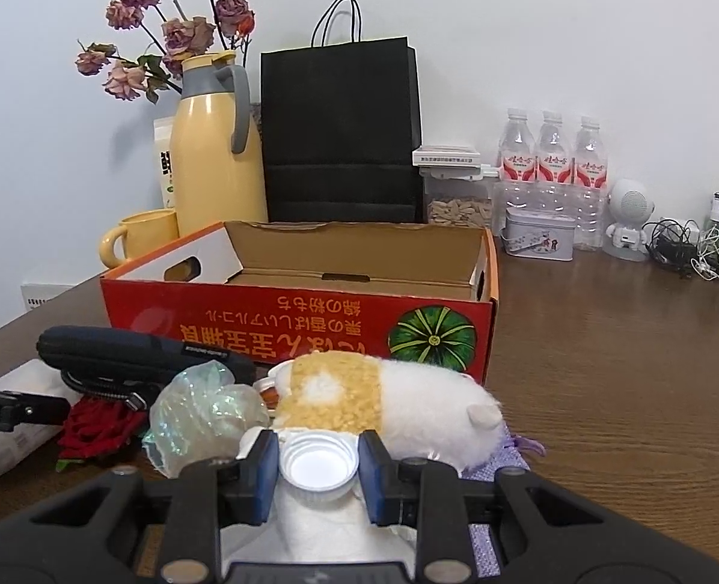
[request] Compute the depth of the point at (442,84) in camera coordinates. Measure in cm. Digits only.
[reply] 70.9
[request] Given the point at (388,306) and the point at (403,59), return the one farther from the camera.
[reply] point at (403,59)
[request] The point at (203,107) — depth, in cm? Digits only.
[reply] 57.0
